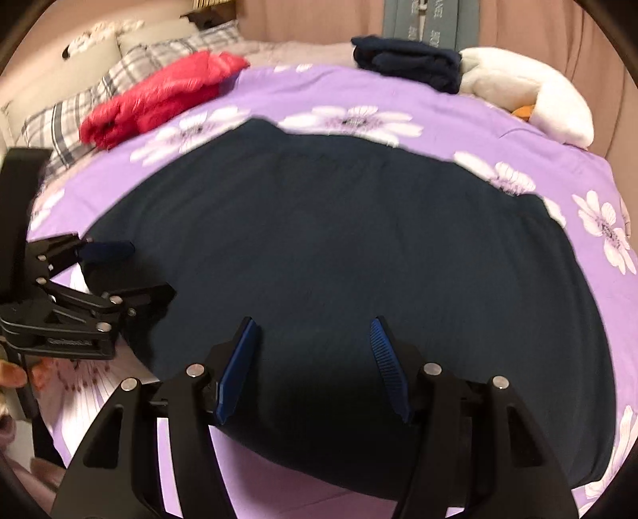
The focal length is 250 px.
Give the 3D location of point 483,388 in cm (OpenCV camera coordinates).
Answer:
(5.9, 4.6, 6.4)

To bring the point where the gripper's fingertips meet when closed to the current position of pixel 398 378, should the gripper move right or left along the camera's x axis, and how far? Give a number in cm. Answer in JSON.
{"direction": "right", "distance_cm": 2.7}

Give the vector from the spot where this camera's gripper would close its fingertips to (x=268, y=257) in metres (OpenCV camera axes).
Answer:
(-0.034, -0.038, 0.035)

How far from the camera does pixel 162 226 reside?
19.2 centimetres

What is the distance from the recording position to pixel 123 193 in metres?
0.290

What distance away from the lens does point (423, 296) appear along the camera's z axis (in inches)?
5.54

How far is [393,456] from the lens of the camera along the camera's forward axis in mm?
86

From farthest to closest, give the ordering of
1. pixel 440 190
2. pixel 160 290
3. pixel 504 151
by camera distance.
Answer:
1. pixel 504 151
2. pixel 440 190
3. pixel 160 290

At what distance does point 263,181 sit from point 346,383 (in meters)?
0.191

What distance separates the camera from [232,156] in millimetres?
263

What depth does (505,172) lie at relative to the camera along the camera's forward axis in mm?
306

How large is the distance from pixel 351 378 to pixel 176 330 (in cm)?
10.7

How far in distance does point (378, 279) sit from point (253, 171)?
6.83 inches

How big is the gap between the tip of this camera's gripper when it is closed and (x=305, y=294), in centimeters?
2.3

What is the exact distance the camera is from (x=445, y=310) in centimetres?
13.3

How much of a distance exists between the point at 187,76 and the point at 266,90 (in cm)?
24.3

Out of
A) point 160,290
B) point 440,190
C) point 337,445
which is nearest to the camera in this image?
point 337,445

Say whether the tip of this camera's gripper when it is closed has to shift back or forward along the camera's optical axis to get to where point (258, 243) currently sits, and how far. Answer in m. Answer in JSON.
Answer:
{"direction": "forward", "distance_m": 0.044}

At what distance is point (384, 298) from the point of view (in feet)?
0.465

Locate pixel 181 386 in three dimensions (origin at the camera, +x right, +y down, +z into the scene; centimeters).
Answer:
(-4.3, 4.0, 6.2)

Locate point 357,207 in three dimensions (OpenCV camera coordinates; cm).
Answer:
(3.4, -4.3, 19.6)

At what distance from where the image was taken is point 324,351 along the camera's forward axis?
0.119 m

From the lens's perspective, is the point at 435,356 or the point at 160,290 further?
the point at 160,290

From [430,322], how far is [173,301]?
164mm

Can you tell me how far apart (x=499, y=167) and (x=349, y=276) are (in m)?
0.375

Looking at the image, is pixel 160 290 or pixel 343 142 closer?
pixel 160 290
